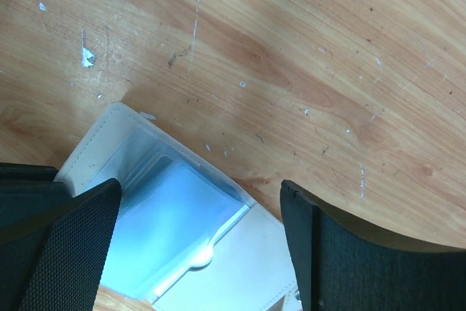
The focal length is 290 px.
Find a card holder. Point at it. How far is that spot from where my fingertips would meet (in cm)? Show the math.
Where the fingertips would meet: at (200, 187), depth: about 14.9 cm
Card holder: at (196, 230), depth: about 16.5 cm
Ahead = object depth - fingertip depth = 16.5 - 14.9 = 1.6 cm
Right of the fingertips: about -0.3 cm
Down from the fingertips: about 2.7 cm
Distance = sqrt(ahead^2 + right^2 + down^2) = sqrt(1.6^2 + (-0.3)^2 + 2.7^2) = 3.2 cm
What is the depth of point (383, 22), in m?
0.147
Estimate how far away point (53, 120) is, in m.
0.154
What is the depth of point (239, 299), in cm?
20.4
